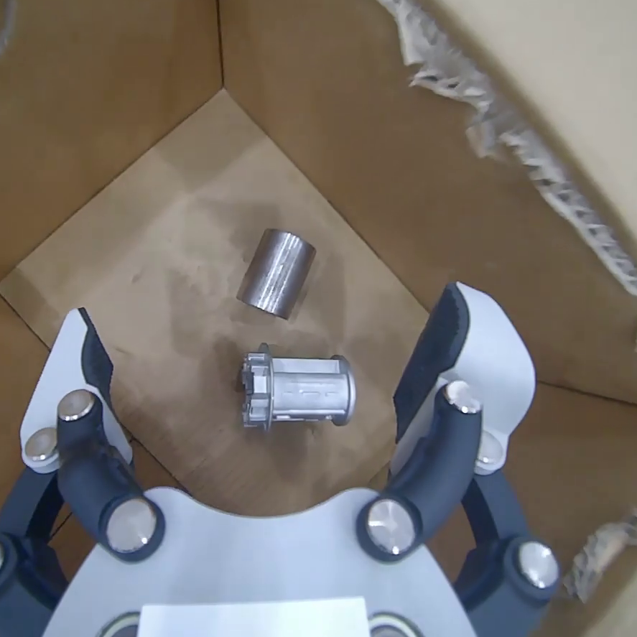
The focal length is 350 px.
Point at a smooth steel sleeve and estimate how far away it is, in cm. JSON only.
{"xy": [277, 275], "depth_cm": 21.9}
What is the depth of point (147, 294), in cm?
23.9
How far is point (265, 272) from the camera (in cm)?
22.0
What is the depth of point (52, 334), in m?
0.230
